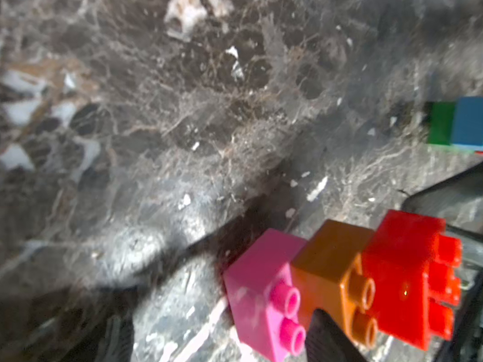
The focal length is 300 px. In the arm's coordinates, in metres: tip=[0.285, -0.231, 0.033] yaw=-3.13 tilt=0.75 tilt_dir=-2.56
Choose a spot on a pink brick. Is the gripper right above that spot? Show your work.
Pink brick: pixel (262, 293)
Where the gripper would land: (182, 296)
Gap right in the image: about 0.018 m
Gap up in the image: about 0.005 m
Image right, in the arm's axes = (cos(yaw), sin(yaw)) = (cos(-3.13), sin(-3.13)) = (-1.000, -0.012)
Image up, in the arm's axes = (-sin(yaw), cos(yaw)) = (0.012, -1.000)
Move = gap right * image right + gap up * image up = 0.018 * (-1.000, -0.012) + 0.005 * (0.012, -1.000) = (-0.018, -0.005) m
New position = tip + move = (0.285, -0.231) + (-0.018, -0.005) = (0.267, -0.236) m
Distance to move = sqrt((-0.018)^2 + (-0.005)^2) = 0.019 m
Lined up (within 0.02 m)? 0.019 < 0.02, so yes
